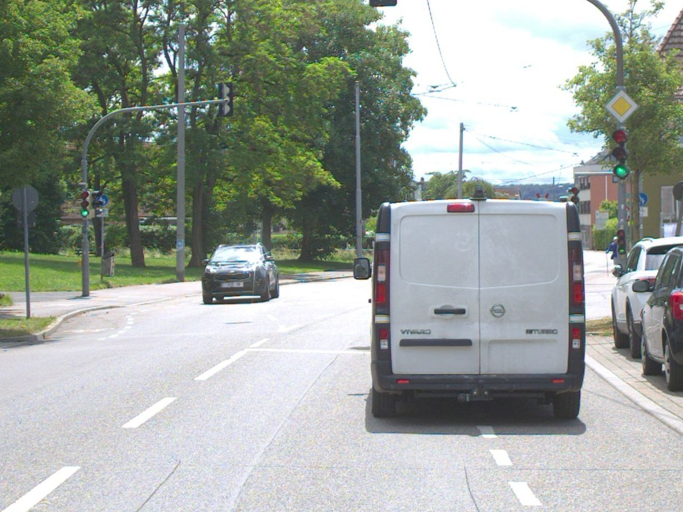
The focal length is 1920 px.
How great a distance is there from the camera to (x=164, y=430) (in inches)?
622

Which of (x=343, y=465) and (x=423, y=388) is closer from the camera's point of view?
(x=343, y=465)

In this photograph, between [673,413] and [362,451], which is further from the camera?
[673,413]

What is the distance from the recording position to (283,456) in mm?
13888

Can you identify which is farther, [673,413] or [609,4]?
[609,4]

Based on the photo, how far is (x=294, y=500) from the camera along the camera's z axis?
11.5 metres

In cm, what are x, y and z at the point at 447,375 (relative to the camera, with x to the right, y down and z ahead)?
(89, 100, 1615)

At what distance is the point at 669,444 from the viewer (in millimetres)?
15184

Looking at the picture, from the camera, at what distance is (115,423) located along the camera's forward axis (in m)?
16.3

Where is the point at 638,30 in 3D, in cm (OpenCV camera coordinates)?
(524, -396, 3410)

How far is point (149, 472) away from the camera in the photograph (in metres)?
12.8

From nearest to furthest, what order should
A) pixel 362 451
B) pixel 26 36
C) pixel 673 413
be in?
1. pixel 362 451
2. pixel 673 413
3. pixel 26 36

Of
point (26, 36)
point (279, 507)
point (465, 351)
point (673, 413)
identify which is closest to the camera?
point (279, 507)

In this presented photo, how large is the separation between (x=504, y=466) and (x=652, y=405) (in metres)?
5.36

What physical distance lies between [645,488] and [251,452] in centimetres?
314

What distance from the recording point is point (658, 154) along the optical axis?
33.2 metres

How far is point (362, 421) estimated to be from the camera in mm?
16827

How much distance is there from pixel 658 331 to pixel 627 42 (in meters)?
12.9

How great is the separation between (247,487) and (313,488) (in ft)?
1.36

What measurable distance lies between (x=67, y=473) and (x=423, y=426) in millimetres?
4705

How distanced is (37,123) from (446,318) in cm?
2017

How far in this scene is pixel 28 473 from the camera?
42.0ft

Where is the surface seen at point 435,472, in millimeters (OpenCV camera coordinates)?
(644, 1478, 13234)
